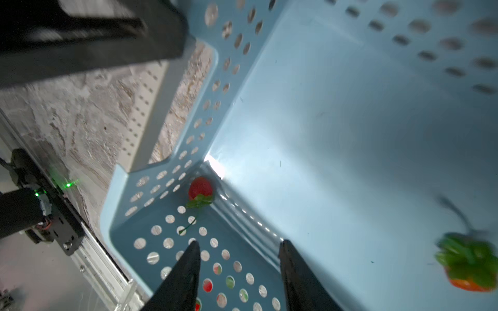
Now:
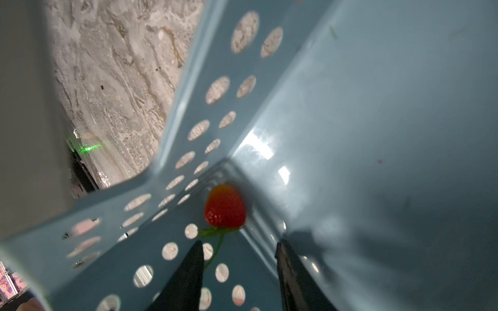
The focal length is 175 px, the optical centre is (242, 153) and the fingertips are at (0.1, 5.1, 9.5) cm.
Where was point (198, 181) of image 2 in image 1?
[185, 174]
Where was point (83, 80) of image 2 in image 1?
[85, 124]
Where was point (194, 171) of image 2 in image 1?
[184, 165]
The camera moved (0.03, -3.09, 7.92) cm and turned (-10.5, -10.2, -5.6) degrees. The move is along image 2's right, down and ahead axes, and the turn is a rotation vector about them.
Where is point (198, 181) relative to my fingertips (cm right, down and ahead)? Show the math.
In image 1: (185, 174)
Lens distortion: small
With the camera's turn undone = (185, 174) rotated by (10.5, 10.2, 5.6) degrees = (218, 138)
Disparity in y = 138 - 181 = -43 px
Pixels from centre = 138 - 153 = -15 px
Depth = (focal length * move down - pixels from centre * move ahead) / disparity = (175 * (-3.09) - (-15) * 7.92) / (-43) = (-540.75 - (-118.8)) / (-43) = -421.95 / (-43) = 9.8 cm
Right of the camera = (x - centre x) * depth / focal length = (198 - 242) * 9.8 / 175 = -2.5 cm
Down from the camera = (y - centre y) * depth / focal length = (181 - 153) * 9.8 / 175 = 1.6 cm
Offset = (right, down, depth) - fingertips = (-2.5, 1.6, 9.8) - (0.1, 5.1, 9.5) = (-2.6, -3.5, 0.3) cm
Between the fingers? no
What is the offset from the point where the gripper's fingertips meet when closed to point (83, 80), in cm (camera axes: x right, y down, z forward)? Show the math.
In image 1: (85, 124)
Lens distortion: small
With the camera's turn undone = (85, 124) rotated by (10.5, 10.2, 5.6) degrees = (132, 83)
Disparity in x = 132 - 83 = 49 px
Pixels from centre = 132 - 242 = -110 px
Depth = (focal length * move right - pixels from centre * move ahead) / disparity = (175 * 0.03 - (-110) * 7.92) / 49 = (5.25 - (-871.2)) / 49 = 876.45 / 49 = 17.9 cm
Right of the camera ~ -16.4 cm
Down from the camera ~ -7.0 cm
Offset = (right, down, depth) - fingertips = (-16.4, -7.0, 17.9) - (0.1, 5.1, 9.5) = (-16.5, -12.1, 8.4) cm
Between the fingers? no
